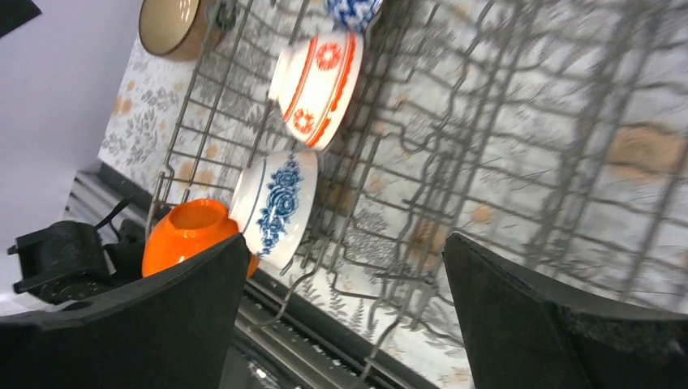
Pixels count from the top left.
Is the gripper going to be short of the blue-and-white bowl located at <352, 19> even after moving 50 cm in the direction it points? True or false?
false
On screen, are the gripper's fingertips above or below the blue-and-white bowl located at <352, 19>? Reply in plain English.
In the shot, the gripper's fingertips are below the blue-and-white bowl located at <352, 19>.
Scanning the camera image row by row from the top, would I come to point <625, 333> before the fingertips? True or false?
False.
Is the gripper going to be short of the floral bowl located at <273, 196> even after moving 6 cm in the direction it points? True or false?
true
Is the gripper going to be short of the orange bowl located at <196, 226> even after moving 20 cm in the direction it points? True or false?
false
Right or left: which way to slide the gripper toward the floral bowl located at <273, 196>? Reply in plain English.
Relative to the end effector, the floral bowl located at <273, 196> falls on the left.
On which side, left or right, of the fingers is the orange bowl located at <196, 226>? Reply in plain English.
To line up with the orange bowl located at <196, 226>, the gripper must shift left.
